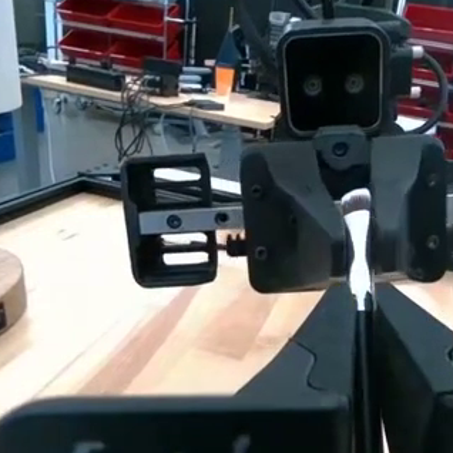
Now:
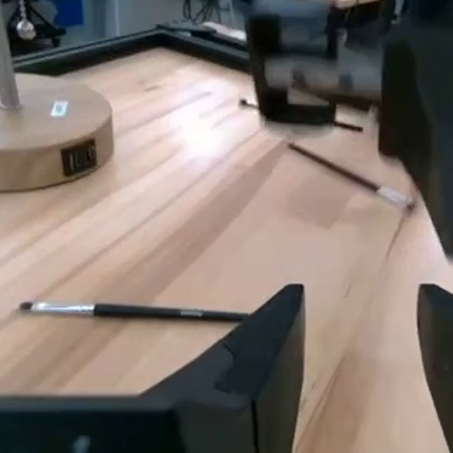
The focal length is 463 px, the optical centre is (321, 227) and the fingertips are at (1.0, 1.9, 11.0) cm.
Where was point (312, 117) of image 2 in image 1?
[194, 279]
